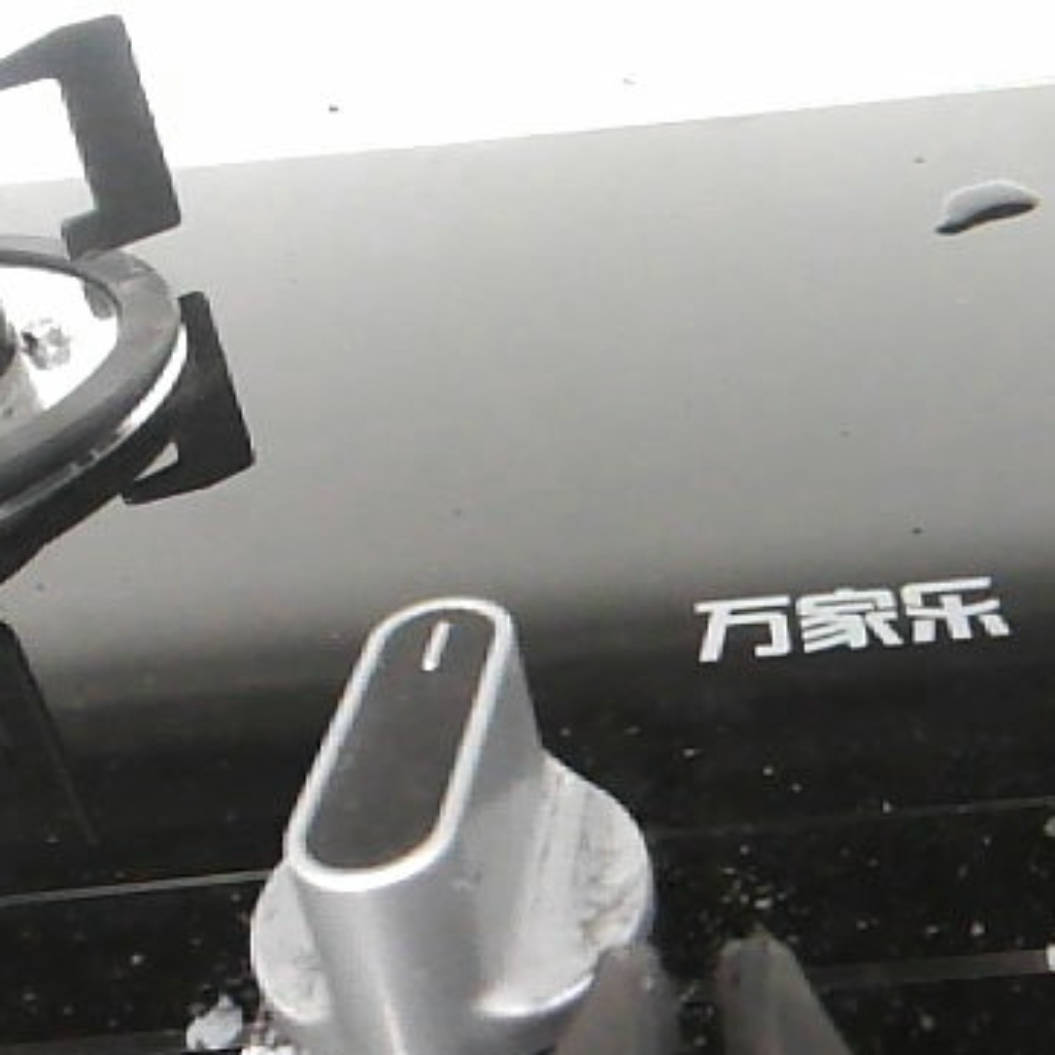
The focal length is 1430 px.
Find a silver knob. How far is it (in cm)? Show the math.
Location: (450, 890)
Opposite edges: (304, 791), (636, 935)
Apparent span = sqrt((636 - 304)^2 + (935 - 791)^2) = 362 px
Physical span ≈ 3.8 cm
Depth = focal length * physical span / apparent span = 1430 * 3.8 / 362 = 15.0 cm
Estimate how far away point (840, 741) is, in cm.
20.6
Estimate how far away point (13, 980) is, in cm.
18.5
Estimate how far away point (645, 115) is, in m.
0.530
